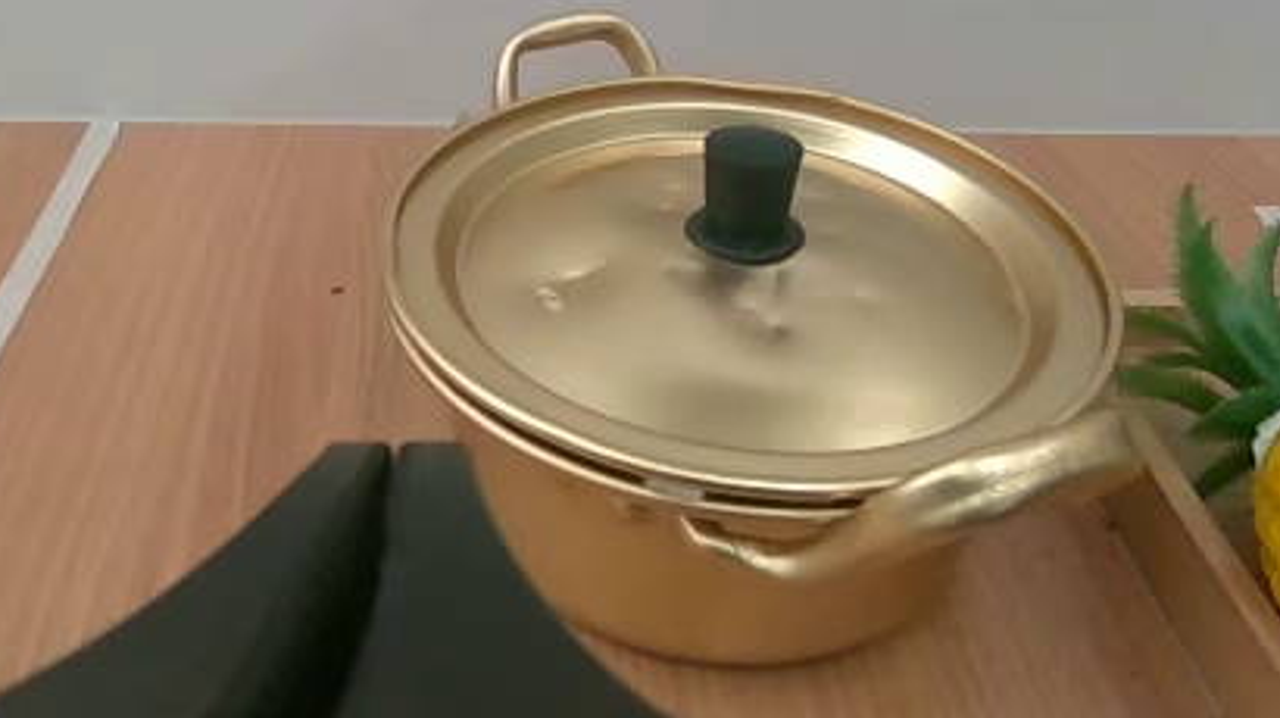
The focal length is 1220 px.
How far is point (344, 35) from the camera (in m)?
0.482
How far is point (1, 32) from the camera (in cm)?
47.9
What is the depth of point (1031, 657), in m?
0.279
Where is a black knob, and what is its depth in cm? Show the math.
Position in the image: (750, 198)
Endpoints: (744, 126), (744, 263)
Size in pixels = 263 - 126 = 137 px
Physical size ≈ 3.2 cm
Depth = focal length · physical size / size in pixels = 1220 · 3.2 / 137 = 28.5 cm
